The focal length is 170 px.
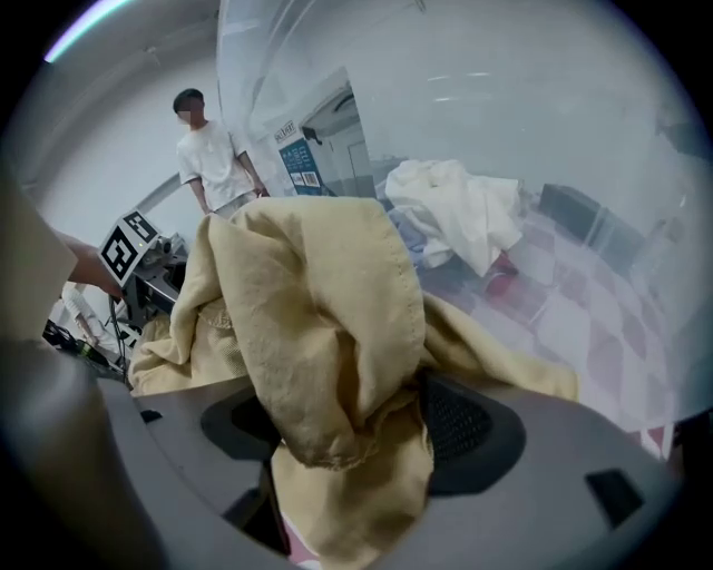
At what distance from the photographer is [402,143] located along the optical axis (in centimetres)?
43.7

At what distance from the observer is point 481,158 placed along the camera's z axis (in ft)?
1.259

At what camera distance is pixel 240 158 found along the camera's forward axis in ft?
2.891

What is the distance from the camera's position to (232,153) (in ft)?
2.709

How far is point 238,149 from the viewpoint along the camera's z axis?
83.9 cm

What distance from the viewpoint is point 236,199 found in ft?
3.112

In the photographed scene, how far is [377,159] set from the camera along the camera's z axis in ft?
1.591

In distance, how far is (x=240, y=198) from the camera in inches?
37.75

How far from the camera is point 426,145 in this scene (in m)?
0.430
